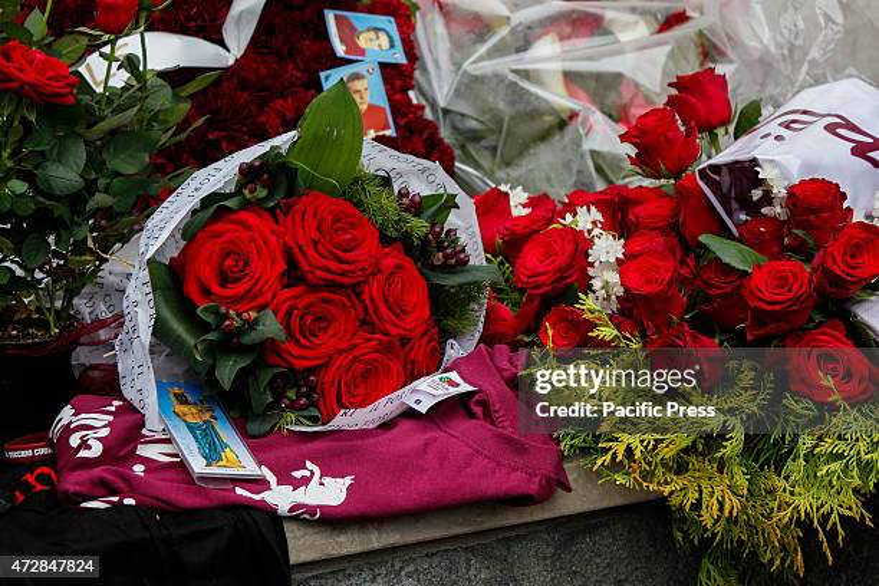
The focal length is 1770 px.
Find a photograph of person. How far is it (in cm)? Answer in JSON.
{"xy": [364, 36], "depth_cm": 149.6}
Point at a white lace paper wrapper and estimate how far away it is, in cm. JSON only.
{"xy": [168, 243], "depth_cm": 110.9}
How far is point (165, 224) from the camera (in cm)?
107.9
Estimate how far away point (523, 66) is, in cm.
166.4
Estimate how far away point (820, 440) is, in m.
1.089
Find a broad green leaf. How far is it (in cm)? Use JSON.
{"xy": [329, 141], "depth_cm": 112.9}
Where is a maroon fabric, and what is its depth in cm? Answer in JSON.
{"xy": [328, 458], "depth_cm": 107.1}
